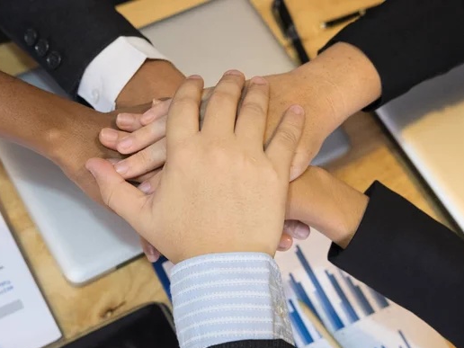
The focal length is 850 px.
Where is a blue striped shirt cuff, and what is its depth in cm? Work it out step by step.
Pixel: (228, 300)
Endpoints: (173, 302), (285, 298)
Size in the image = sqrt((285 - 173)^2 + (302 - 298)^2) = 112 px
True size ≈ 8.5 cm
Depth = focal length * true size / size in the image = 850 * 8.5 / 112 = 64.5 cm
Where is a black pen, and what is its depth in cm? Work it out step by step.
Pixel: (343, 19)
Endpoints: (320, 26), (367, 9)
Size in the image = sqrt((367 - 320)^2 + (26 - 9)^2) = 50 px
True size ≈ 5.5 cm
Depth = focal length * true size / size in the image = 850 * 5.5 / 50 = 93.5 cm
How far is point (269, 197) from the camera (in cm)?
68.1
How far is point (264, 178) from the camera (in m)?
0.689
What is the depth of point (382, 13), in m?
0.826
